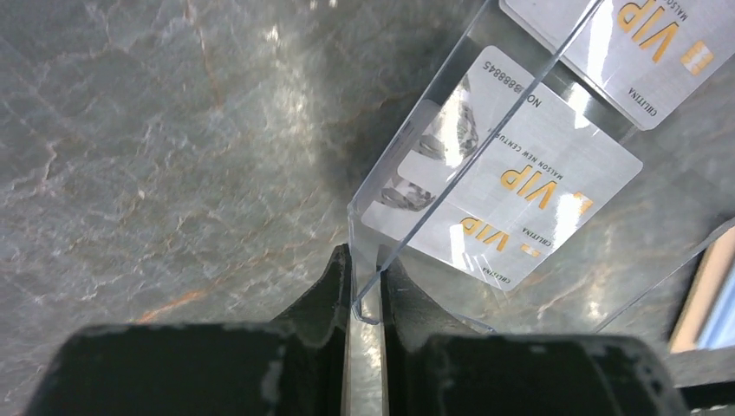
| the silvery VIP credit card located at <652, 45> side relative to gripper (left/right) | Right. |
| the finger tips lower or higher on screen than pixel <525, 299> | Higher. |
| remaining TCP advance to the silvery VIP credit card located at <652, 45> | 51 millimeters. |
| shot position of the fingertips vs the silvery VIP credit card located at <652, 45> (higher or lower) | Lower. |
